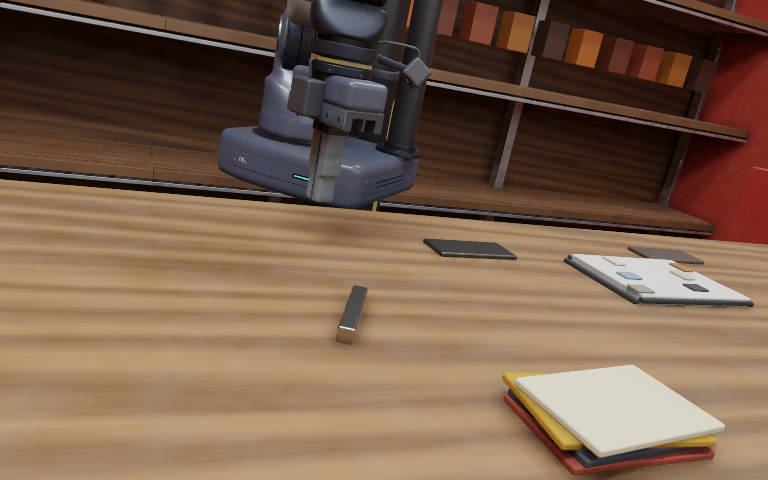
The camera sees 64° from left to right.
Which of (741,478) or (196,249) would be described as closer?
(741,478)

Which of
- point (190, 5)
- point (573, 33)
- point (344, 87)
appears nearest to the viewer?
point (344, 87)

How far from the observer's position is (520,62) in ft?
8.192

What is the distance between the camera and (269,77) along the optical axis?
1057mm

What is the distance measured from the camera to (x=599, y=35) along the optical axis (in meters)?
2.352

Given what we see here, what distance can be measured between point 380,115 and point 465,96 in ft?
6.554

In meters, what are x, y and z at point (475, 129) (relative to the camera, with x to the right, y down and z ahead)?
(0.386, -0.466, 2.585)

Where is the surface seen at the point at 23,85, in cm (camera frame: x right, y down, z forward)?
(-114.5, -49.1, 194.4)

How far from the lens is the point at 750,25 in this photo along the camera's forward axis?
8.034 feet

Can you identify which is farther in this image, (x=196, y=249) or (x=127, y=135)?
(x=127, y=135)

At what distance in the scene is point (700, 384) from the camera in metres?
0.520

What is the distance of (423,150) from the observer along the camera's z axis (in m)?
2.531

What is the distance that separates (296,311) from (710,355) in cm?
39.7

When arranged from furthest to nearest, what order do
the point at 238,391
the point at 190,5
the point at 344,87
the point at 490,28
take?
1. the point at 490,28
2. the point at 190,5
3. the point at 344,87
4. the point at 238,391

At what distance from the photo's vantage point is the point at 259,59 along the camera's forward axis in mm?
2174

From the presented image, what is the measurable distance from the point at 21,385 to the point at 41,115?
6.375 ft

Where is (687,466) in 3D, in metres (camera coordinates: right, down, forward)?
(0.196, 0.147, 0.396)

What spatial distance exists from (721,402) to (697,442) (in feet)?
0.400

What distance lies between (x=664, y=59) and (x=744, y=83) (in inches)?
16.95

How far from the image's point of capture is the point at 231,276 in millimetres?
546

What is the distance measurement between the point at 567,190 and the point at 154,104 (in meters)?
1.835

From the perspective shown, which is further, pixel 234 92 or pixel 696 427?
pixel 234 92

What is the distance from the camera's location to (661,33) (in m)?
2.757
